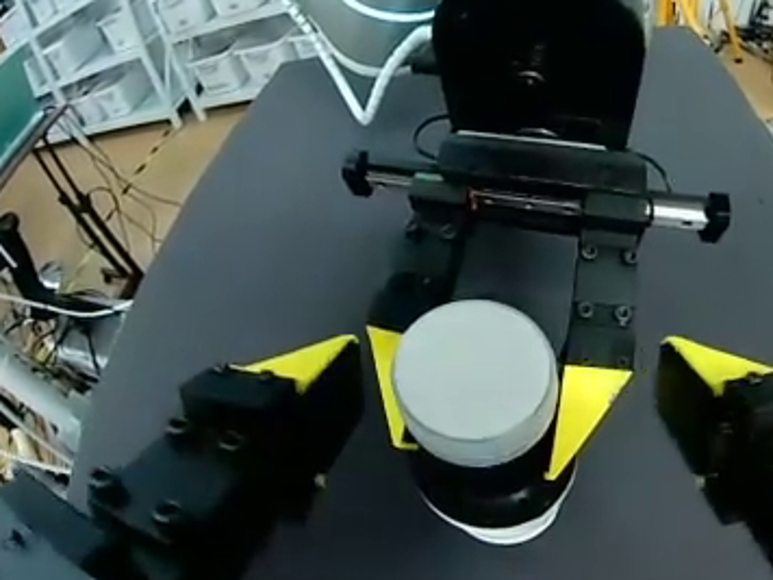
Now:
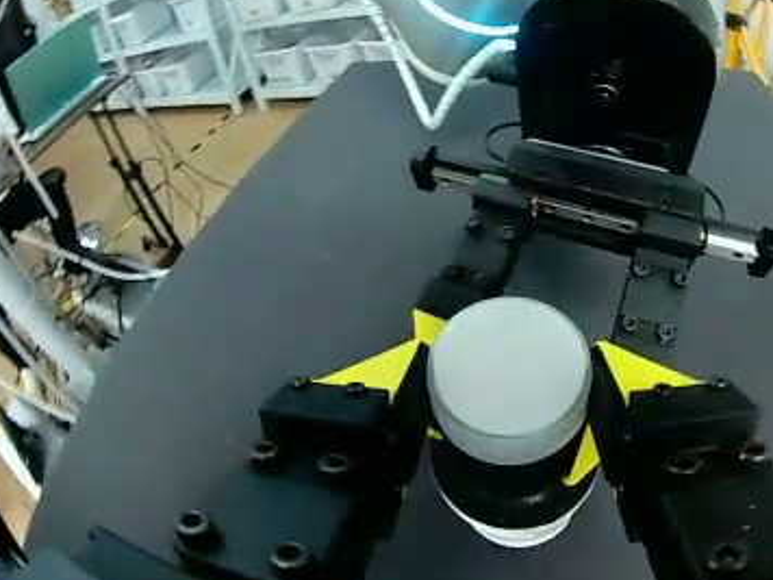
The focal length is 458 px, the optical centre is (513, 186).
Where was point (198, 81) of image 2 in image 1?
[135, 100]
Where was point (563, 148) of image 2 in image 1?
[495, 137]
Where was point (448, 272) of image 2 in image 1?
[395, 282]
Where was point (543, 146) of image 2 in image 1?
[474, 138]
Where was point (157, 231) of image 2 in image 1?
[115, 261]
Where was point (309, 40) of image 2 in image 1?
[239, 43]
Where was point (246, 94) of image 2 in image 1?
[184, 106]
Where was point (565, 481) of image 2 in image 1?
[546, 476]
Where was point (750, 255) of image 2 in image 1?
[699, 222]
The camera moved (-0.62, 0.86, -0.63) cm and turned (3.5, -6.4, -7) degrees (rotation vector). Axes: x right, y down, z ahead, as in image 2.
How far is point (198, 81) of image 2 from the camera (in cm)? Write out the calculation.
Match in image 1: (135, 100)
Lens distortion: too large to triangulate
Depth by eye ≈ 230.1 cm
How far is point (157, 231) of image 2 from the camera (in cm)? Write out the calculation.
Match in image 1: (115, 261)
Lens distortion: too large to triangulate
Depth by eye ≈ 133.2 cm
